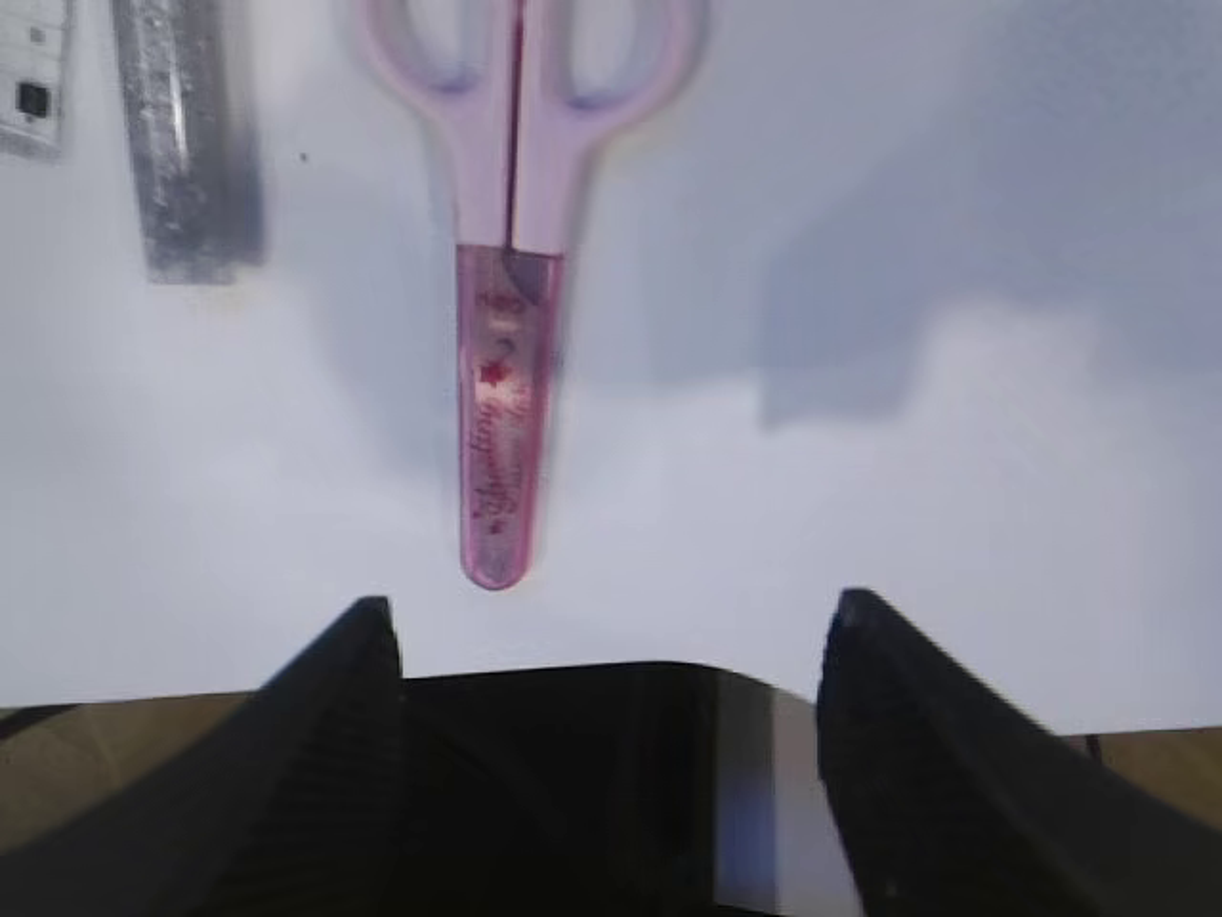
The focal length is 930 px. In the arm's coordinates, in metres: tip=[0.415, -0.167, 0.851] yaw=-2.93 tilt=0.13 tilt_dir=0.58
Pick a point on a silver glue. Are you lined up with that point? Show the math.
Silver glue: at (184, 153)
Going straight down, the gripper lands at: (639, 408)
Gap right in the image ≈ -0.075 m
Gap up in the image ≈ 0.046 m
Image right, in the arm's axes = (cos(yaw), sin(yaw)) = (cos(-2.93), sin(-2.93)) = (-0.978, -0.210)
Image up, in the arm's axes = (-sin(yaw), cos(yaw)) = (0.210, -0.978)
Move = gap right × image right + gap up × image up = -0.075 × (-0.978, -0.210) + 0.046 × (0.210, -0.978) = (0.083, -0.029) m
New position = tip + move = (0.415, -0.167) + (0.083, -0.029) = (0.498, -0.196) m
Length of the move = √(0.083² + (-0.029)²) = 0.088 m
Lined up (within 0.02 m)? 0.088 ≥ 0.02, so no
